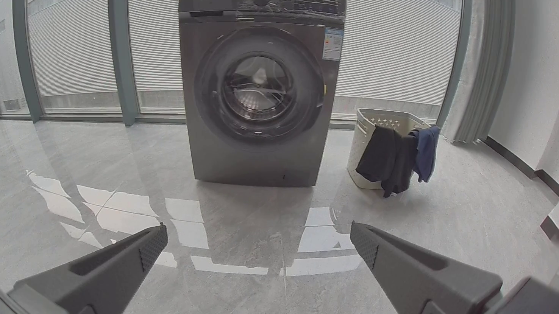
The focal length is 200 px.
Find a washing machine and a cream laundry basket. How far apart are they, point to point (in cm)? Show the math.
Washing machine: pixel (261, 51), depth ≈ 66.3 cm
Cream laundry basket: pixel (400, 122), depth ≈ 97.2 cm
Offset across the image ≈ 84.3 cm
Depth offset = 97.2 - 66.3 = 30.9 cm
Straight-line distance = sqrt(offset across the image^2 + depth offset^2) = sqrt(84.3^2 + 30.9^2) = 89.8 cm
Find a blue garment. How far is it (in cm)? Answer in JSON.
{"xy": [427, 138], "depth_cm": 70.9}
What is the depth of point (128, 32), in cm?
131.3
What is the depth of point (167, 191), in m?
0.874
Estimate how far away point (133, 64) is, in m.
1.429
